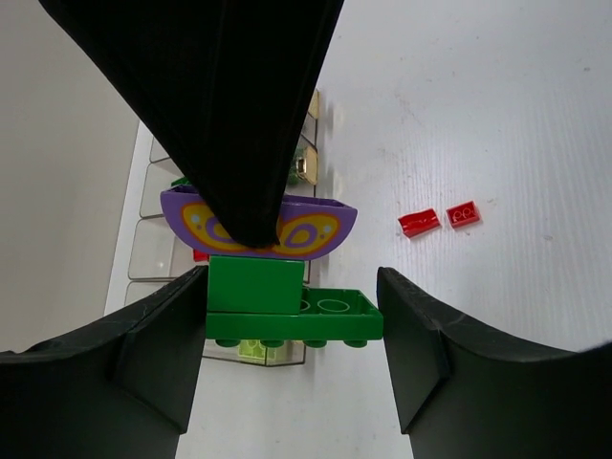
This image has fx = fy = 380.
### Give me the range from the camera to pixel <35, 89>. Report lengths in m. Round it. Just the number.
0.51

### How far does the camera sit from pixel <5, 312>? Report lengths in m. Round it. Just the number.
0.46

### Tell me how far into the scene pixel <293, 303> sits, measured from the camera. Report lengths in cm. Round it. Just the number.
13

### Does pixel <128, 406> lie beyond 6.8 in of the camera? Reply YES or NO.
NO

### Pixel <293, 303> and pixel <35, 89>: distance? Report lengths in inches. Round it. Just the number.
23

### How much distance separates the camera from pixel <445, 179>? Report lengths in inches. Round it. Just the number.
14

